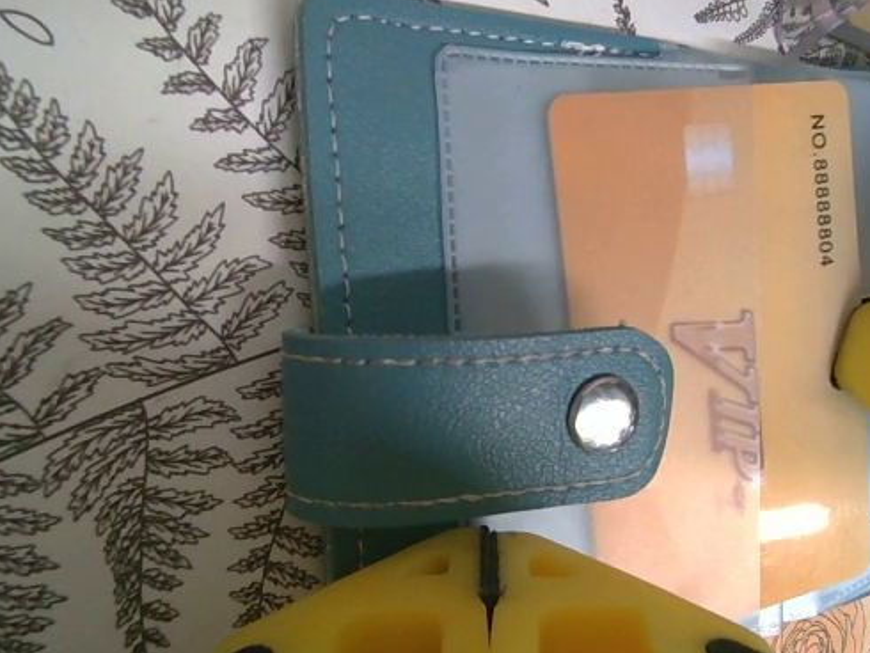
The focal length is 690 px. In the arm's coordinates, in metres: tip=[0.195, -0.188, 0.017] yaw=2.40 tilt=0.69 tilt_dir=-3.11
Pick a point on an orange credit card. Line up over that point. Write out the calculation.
Orange credit card: at (682, 242)
Going straight down, the gripper lands at: (465, 553)
Gap right in the image ≈ 0.032 m
Gap up in the image ≈ 0.045 m
Image right, in the arm's axes = (cos(yaw), sin(yaw)) = (cos(2.40), sin(2.40)) = (-0.737, 0.675)
Image up, in the arm's axes = (-sin(yaw), cos(yaw)) = (-0.675, -0.737)
Move = gap right × image right + gap up × image up = 0.032 × (-0.737, 0.675) + 0.045 × (-0.675, -0.737) = (-0.054, -0.012) m
Goal = tip + move = (0.195, -0.188) + (-0.054, -0.012) = (0.141, -0.200) m
Distance to move = √((-0.054)² + (-0.012)²) = 0.055 m
Already lined up (within 0.02 m)? 0.055 ≥ 0.02, so no
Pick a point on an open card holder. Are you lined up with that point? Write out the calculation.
Open card holder: at (371, 153)
Going straight down, the gripper lands at: (465, 553)
Gap right in the image ≈ -0.016 m
Gap up in the image ≈ 0.054 m
Image right, in the arm's axes = (cos(yaw), sin(yaw)) = (cos(2.40), sin(2.40)) = (-0.737, 0.675)
Image up, in the arm's axes = (-sin(yaw), cos(yaw)) = (-0.675, -0.737)
Move = gap right × image right + gap up × image up = -0.016 × (-0.737, 0.675) + 0.054 × (-0.675, -0.737) = (-0.025, -0.051) m
Goal = tip + move = (0.195, -0.188) + (-0.025, -0.051) = (0.170, -0.239) m
Distance to move = √((-0.025)² + (-0.051)²) = 0.057 m
Lined up (within 0.02 m)? 0.057 ≥ 0.02, so no
